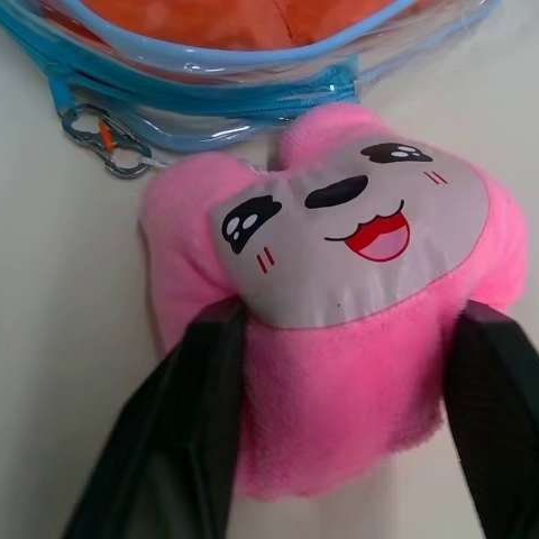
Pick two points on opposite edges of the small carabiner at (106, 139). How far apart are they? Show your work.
Real span ≈ 1.3 cm
Opposite edges: (95, 154), (119, 124)
Span in the image = sqrt((119 - 95)^2 + (154 - 124)^2) = 38 px
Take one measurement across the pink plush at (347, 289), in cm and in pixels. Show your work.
Real span ≈ 6.7 cm
Opposite edges: (284, 169), (426, 437)
Span in the image = sqrt((426 - 284)^2 + (437 - 169)^2) = 303 px
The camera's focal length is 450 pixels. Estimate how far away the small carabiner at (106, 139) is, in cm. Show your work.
Depth = focal length * real span / span in the image = 450 * 1.3 / 38 = 15.4 cm
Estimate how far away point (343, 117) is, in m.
0.14
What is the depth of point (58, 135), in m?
0.15
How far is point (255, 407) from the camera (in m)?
0.08
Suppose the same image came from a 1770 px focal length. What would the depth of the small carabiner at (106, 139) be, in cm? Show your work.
Depth = focal length * real span / span in the image = 1770 * 1.3 / 38 = 60.6 cm
